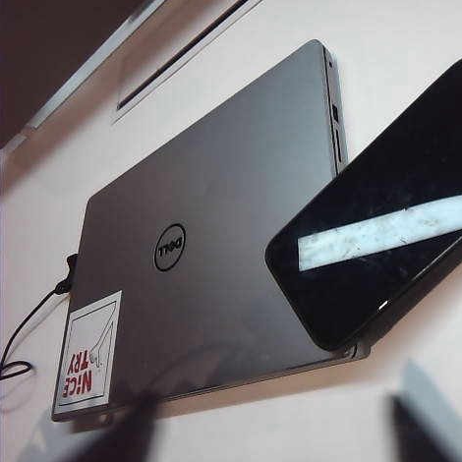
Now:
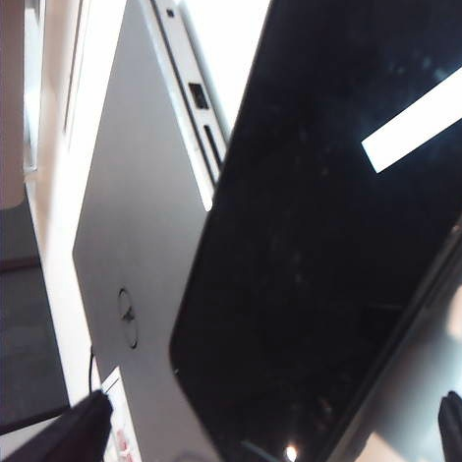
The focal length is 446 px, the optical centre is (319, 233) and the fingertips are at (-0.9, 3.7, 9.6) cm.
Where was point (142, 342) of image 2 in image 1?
[181, 265]
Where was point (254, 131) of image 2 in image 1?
[401, 132]
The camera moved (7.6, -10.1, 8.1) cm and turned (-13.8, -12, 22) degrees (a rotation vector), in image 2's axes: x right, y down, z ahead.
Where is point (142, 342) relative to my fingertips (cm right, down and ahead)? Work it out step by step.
Same point in image 1: (181, 265)
Lens distortion: small
Without the rotation = (181, 265) rotated by (13.8, 12, -22) degrees = (278, 190)
Shift in y = 190 - 342 = -152 px
Pixels from centre = 190 - 233 = -43 px
Depth = (focal length * move down - pixels from centre * move ahead) / shift = (446 * (-10.1) - (-43) * 8.1) / (-152) = (-4504.6 - (-348.3)) / (-152) = -4156.3 / (-152) = 27.3 cm
Right of the camera = (x - centre x) * depth / focal length = (142 - 319) * 27.3 / 446 = -10.8 cm
Down from the camera = (y - centre y) * depth / focal length = (342 - 233) * 27.3 / 446 = 6.7 cm
From the fingertips = (right, down, depth) - fingertips = (-10.8, 6.7, 27.3) - (-0.9, 3.7, 9.6) = (-9.9, 3.0, 17.7) cm
Between the fingers? no
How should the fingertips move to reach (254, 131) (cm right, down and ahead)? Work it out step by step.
Same point in image 1: (401, 132)
Lens distortion: small
Without the rotation = (401, 132) rotated by (13.8, 12, -22) degrees = (440, -45)
Shift in x = 440 - 254 = 186 px
Pixels from centre = 440 - 319 = 121 px
Depth = (focal length * move right - pixels from centre * move ahead) / shift = (446 * 7.6 - 121 * 8.1) / 186 = (3389.6 - 980.1) / 186 = 2409.5 / 186 = 13.0 cm
Right of the camera = (x - centre x) * depth / focal length = (254 - 319) * 13.0 / 446 = -1.9 cm
Down from the camera = (y - centre y) * depth / focal length = (131 - 233) * 13.0 / 446 = -3.0 cm
From the fingertips = (right, down, depth) - fingertips = (-1.9, -3.0, 13.0) - (-0.9, 3.7, 9.6) = (-1.0, -6.7, 3.4) cm
Between the fingers? no
